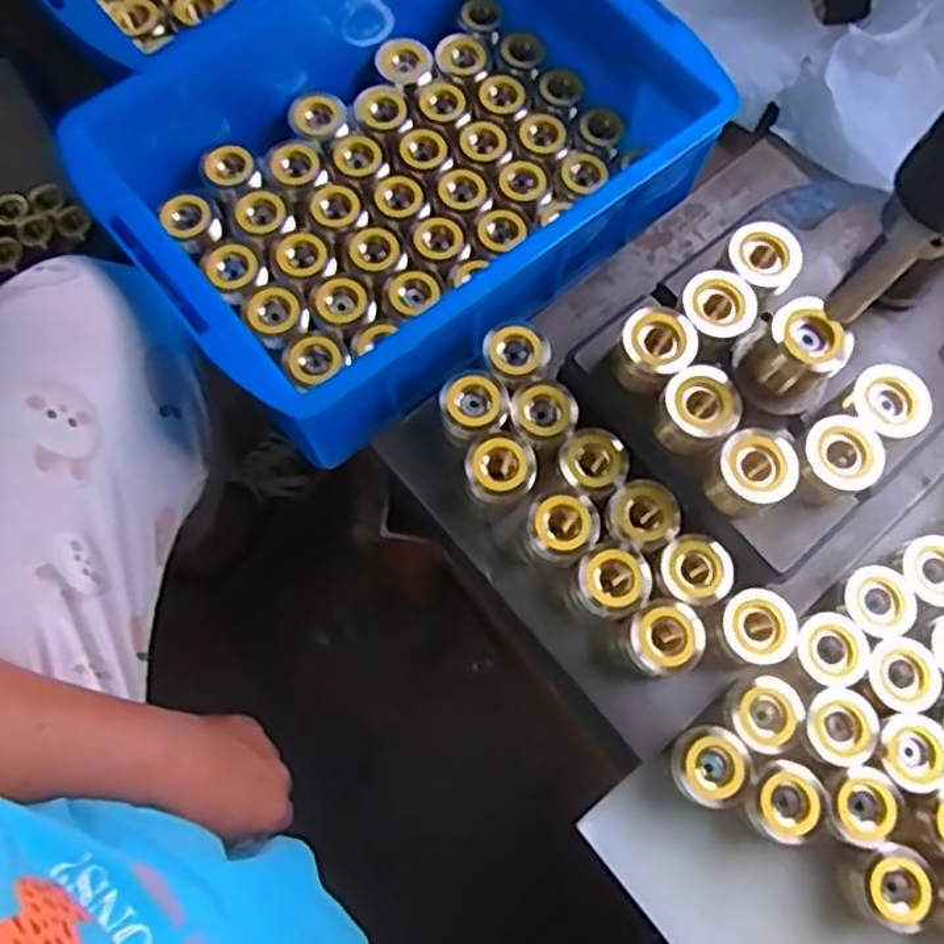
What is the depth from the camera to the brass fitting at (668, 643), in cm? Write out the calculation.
Edges: (620, 639), (706, 639)
Physical size across the line of sight ≈ 4.9 cm
Apparent size = 706 - 620 = 86 px
Focal length ≈ 800 px
Distance = focal length · physical size / apparent size = 800 · 4.9 / 86 = 45.6 cm
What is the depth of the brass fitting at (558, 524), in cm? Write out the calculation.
Edges: (525, 529), (600, 529)
Physical size across the line of sight ≈ 4.4 cm
Apparent size = 600 - 525 = 75 px
Distance = focal length · physical size / apparent size = 800 · 4.4 / 75 = 46.9 cm
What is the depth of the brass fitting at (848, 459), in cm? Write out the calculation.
Edges: (835, 414), (835, 501)
Physical size across the line of sight ≈ 4.7 cm
Apparent size = 501 - 414 = 87 px
Distance = focal length · physical size / apparent size = 800 · 4.7 / 87 = 43.2 cm
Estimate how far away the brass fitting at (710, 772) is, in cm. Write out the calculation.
Edges: (711, 726), (711, 809)
Physical size across the line of sight ≈ 4.7 cm
Apparent size = 809 - 726 = 83 px
Distance = focal length · physical size / apparent size = 800 · 4.7 / 83 = 45.3 cm
